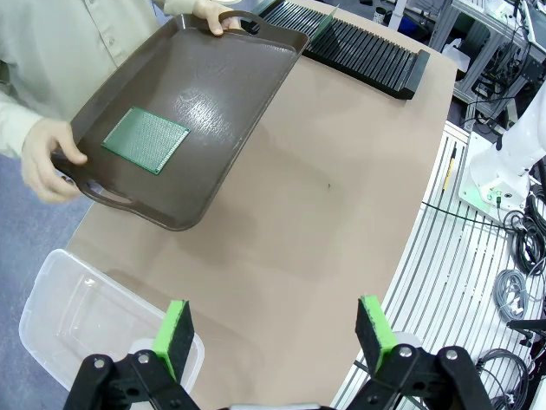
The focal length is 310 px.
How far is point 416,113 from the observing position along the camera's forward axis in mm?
667

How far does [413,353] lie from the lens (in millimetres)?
93

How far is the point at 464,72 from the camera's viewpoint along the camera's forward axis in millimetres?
1527

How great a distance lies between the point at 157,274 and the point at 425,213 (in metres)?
0.63

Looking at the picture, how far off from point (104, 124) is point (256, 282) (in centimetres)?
37.4

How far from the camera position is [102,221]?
22.42 inches

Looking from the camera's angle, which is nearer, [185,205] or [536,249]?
[185,205]

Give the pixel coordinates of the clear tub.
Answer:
[58, 313]

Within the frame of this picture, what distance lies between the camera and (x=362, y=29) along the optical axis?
0.75 meters

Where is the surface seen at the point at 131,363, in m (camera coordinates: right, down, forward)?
(-0.051, 0.057, 0.094)

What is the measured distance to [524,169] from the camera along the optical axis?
0.59 m

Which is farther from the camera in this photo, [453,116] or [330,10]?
[453,116]

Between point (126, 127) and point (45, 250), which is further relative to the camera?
point (45, 250)

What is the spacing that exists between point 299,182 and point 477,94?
1.73 metres

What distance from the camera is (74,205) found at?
5.044 ft

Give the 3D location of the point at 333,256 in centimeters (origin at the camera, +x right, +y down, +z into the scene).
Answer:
(10.8, 9.2, 55.1)

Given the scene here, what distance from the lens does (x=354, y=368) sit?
1.912ft

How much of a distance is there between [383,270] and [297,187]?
22.4 centimetres
